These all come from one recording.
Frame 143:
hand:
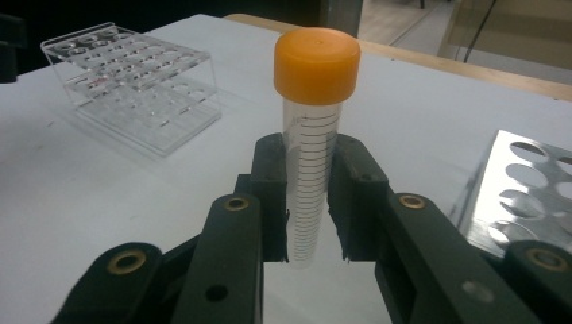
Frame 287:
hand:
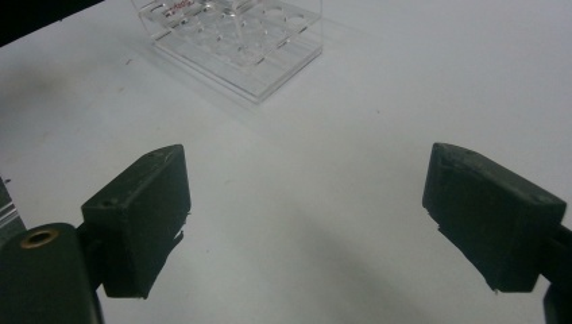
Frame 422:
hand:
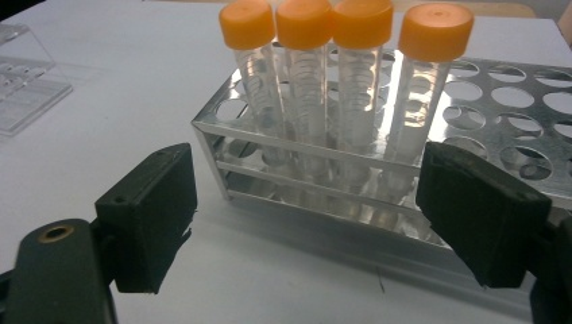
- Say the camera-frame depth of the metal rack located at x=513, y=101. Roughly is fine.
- 149 mm
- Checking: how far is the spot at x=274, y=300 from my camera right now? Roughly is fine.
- 164 mm
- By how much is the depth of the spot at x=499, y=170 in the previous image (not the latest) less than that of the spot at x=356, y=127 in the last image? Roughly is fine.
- 52 mm
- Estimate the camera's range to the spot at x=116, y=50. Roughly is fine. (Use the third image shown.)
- 386 mm
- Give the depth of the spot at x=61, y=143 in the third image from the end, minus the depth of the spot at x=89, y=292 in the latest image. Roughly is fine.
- 241 mm
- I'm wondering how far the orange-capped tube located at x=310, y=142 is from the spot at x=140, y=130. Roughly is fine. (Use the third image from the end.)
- 274 mm
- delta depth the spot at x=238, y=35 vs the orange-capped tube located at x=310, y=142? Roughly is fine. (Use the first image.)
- 421 mm
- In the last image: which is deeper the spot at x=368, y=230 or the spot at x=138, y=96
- The spot at x=138, y=96
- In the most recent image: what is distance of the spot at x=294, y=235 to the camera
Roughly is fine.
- 189 mm
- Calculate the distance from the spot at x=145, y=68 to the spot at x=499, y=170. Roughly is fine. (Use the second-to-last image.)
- 283 mm
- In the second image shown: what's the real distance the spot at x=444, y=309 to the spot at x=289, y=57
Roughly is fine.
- 205 mm
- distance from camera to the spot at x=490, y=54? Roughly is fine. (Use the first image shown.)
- 1295 mm
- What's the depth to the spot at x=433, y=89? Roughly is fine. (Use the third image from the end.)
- 366 mm
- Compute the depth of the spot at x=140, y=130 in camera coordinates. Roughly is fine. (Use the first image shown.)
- 305 mm
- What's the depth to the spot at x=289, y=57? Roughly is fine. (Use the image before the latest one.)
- 247 mm
